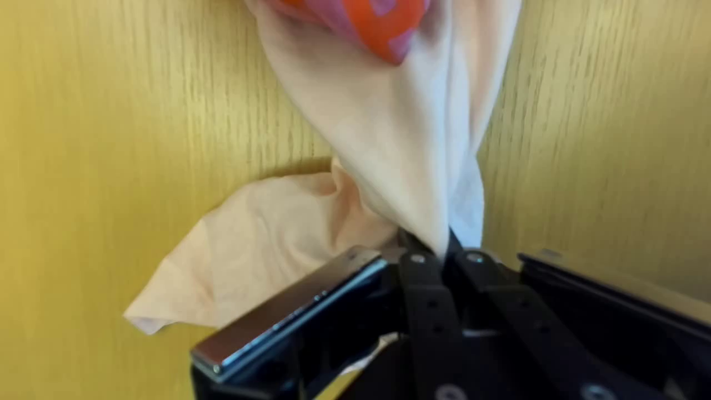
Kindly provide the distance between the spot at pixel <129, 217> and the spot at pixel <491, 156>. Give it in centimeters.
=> ~21.9 cm.
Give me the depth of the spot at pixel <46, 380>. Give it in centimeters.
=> ~27.0 cm.
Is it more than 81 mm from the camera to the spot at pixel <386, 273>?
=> Yes.
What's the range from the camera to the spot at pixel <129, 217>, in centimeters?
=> ~24.8 cm.
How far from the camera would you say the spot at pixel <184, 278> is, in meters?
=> ~0.239 m.
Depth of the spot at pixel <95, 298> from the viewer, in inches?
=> ~10.2 in.
